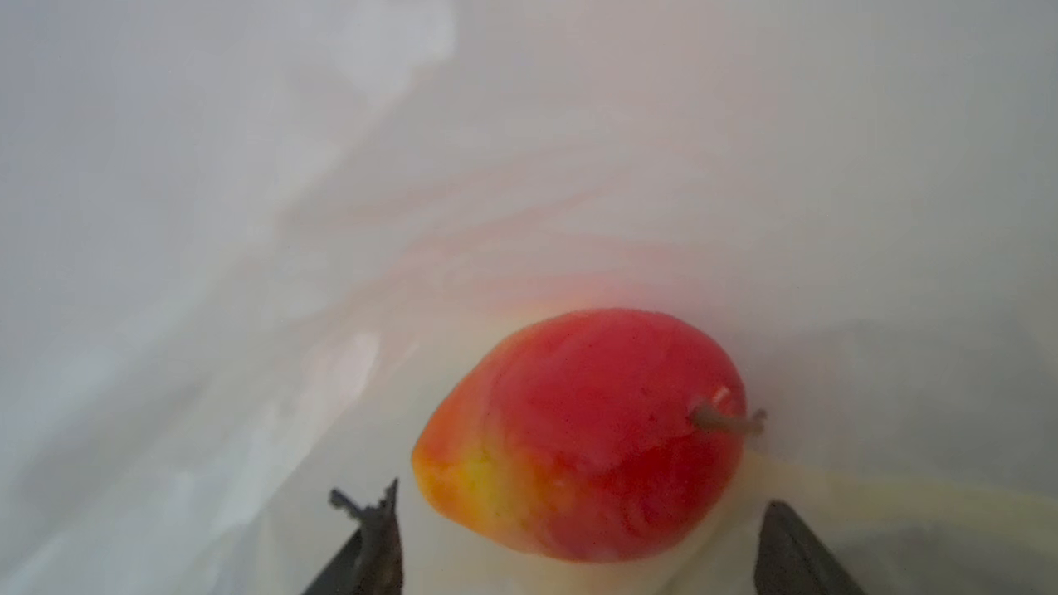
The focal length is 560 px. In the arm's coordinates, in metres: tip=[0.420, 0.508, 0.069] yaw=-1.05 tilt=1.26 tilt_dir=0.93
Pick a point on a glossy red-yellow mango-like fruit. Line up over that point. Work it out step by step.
Glossy red-yellow mango-like fruit: pixel (578, 494)
Going straight down, the gripper lands at: (656, 543)
Offset right in the picture ≈ -0.006 m
Offset up in the picture ≈ 0.007 m
Picture right, in the arm's axes = (cos(yaw), sin(yaw)) = (cos(-1.05), sin(-1.05)) = (0.498, -0.867)
Picture up, in the arm's axes = (-sin(yaw), cos(yaw)) = (0.867, 0.498)
Move = offset right × picture right + offset up × picture up = -0.006 × (0.498, -0.867) + 0.007 × (0.867, 0.498) = (0.003, 0.009) m
Goal = tip + move = (0.420, 0.508) + (0.003, 0.009) = (0.423, 0.517) m
Length of the move = √(0.003² + 0.009²) = 0.009 m
Lined up to begin with (within 0.02 m)? 0.009 < 0.02, so yes
